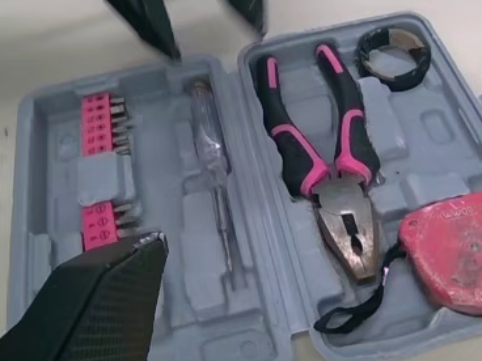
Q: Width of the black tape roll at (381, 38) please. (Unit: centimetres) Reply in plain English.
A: The black tape roll at (381, 38) measures 4.4 centimetres across.
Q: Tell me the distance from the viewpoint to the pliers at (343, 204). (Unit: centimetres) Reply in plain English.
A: From where the picture was taken, the pliers at (343, 204) is about 24.9 centimetres away.
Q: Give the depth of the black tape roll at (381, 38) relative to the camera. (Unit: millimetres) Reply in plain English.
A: Along the camera's viewing axis, the black tape roll at (381, 38) is 314 millimetres out.
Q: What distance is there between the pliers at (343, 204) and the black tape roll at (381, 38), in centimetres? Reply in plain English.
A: The distance from the pliers at (343, 204) to the black tape roll at (381, 38) is 12.4 centimetres.
